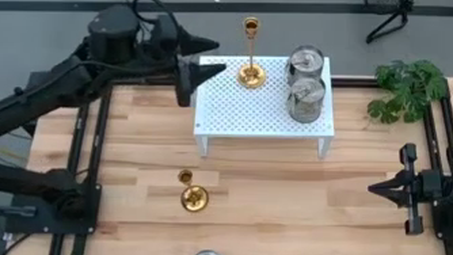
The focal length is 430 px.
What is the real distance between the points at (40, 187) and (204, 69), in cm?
40.9
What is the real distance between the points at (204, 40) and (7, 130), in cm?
36.4
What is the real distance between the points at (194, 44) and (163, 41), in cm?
11.1
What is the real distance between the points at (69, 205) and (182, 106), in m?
0.381
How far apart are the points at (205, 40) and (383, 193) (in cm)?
45.8
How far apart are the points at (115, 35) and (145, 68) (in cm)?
9.2
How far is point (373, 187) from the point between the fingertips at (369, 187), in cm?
1.0
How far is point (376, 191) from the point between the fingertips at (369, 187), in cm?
1.6
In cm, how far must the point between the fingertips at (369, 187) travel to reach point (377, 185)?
1.7
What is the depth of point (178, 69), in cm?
76.4
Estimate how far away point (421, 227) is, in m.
0.824
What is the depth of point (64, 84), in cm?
69.2
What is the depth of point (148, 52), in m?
0.742
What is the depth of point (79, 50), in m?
0.721
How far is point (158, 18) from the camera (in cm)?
72.5
